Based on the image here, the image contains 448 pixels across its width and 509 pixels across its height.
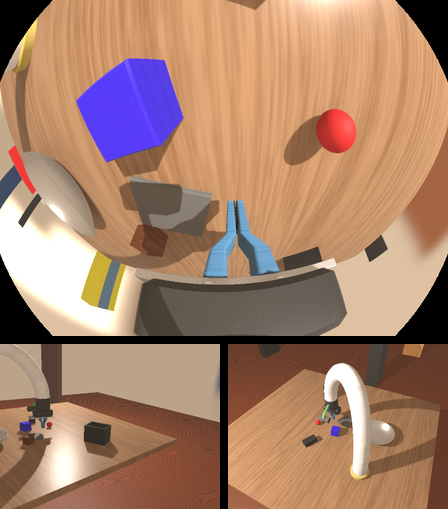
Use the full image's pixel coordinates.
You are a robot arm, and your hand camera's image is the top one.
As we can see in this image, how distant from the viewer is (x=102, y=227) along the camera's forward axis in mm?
231

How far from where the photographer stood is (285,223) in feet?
0.571

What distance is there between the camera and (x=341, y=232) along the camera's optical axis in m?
0.211

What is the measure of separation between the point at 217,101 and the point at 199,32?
0.049 meters

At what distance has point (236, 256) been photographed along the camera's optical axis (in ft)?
0.806

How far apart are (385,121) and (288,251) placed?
267 millimetres

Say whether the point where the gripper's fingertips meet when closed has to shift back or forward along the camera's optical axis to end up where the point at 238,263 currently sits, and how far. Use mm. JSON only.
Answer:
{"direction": "forward", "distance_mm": 159}

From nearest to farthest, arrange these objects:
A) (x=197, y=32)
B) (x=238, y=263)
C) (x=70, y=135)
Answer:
(x=197, y=32) → (x=70, y=135) → (x=238, y=263)

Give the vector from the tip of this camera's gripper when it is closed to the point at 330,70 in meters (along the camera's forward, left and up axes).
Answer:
(-0.045, -0.066, 0.101)

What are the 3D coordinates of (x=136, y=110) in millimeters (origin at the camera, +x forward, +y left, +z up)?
(53, 38, 24)

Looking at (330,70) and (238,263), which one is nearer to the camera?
(330,70)

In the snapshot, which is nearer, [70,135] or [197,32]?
[197,32]

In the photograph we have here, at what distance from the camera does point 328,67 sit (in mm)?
69

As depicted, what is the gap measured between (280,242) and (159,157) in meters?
0.219

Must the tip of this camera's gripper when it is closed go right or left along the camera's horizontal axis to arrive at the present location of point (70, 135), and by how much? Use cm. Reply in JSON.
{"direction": "left", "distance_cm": 18.4}

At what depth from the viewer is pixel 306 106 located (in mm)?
89

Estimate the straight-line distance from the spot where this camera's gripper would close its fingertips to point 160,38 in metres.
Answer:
0.135

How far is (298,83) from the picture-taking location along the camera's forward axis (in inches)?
3.13

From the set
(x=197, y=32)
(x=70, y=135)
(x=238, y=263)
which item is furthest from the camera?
(x=238, y=263)

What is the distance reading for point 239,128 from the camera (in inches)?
4.03

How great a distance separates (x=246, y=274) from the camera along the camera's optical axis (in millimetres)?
352

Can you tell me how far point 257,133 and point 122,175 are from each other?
0.456 feet

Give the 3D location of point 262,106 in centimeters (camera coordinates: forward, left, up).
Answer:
(9.2, -2.6, 4.1)

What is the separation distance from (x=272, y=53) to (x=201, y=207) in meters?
0.144

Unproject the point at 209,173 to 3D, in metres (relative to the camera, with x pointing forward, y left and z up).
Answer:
(0.127, 0.012, -0.004)

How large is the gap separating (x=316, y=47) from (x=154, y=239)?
265 mm
